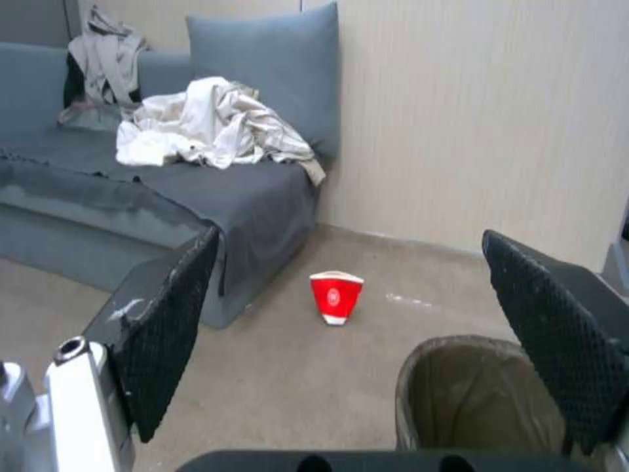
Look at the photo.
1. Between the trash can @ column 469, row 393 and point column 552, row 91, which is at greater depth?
point column 552, row 91
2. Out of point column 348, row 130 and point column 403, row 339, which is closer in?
point column 403, row 339
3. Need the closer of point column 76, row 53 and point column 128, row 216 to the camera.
point column 128, row 216
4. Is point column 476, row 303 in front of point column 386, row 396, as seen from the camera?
no
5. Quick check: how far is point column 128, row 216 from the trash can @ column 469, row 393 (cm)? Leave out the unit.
82.0
